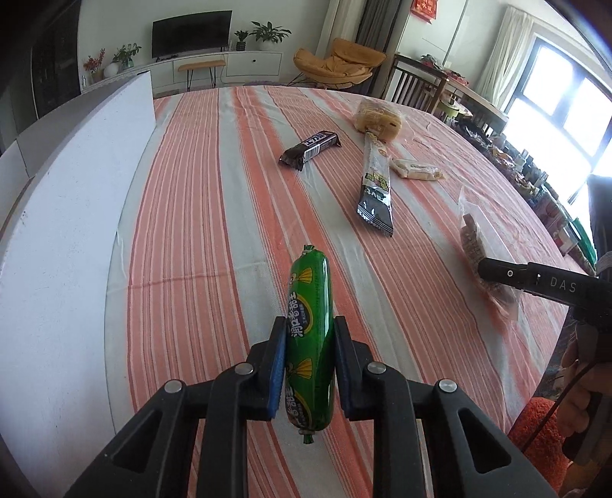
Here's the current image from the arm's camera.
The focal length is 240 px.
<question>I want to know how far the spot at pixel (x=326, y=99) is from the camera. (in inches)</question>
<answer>17 inches.</answer>
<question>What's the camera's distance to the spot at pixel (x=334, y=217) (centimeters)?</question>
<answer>Somewhere near 21 centimeters.</answer>
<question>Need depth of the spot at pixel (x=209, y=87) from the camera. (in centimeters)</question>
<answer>It's 175 centimeters away.</answer>
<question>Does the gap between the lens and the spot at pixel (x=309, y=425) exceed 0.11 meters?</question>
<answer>No</answer>
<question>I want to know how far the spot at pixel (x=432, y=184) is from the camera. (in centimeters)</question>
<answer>Around 29 centimeters.</answer>
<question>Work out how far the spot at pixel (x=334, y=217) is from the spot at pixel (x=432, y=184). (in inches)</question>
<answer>That's roughly 8 inches.</answer>
